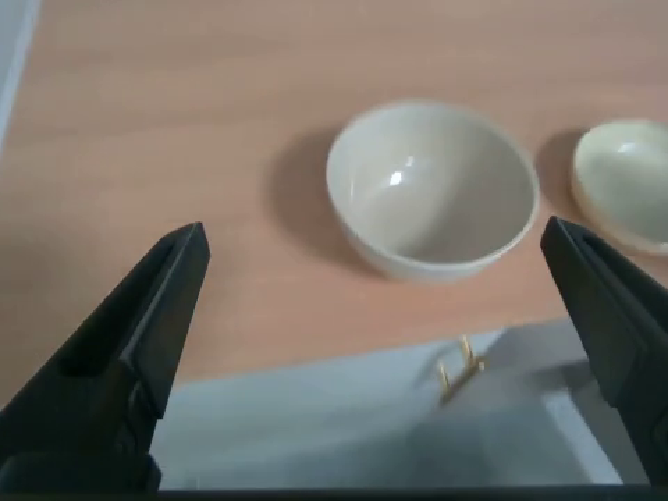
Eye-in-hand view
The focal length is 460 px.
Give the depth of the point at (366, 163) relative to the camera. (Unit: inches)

Roughly 12.4 inches.

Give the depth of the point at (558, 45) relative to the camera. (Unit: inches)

Roughly 18.6 inches.

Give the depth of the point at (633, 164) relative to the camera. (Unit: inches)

Roughly 14.7 inches.

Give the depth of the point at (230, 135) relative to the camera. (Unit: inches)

Roughly 14.5 inches.

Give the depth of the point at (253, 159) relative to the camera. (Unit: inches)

Roughly 14.0 inches.

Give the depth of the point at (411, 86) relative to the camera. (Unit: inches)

Roughly 16.5 inches.

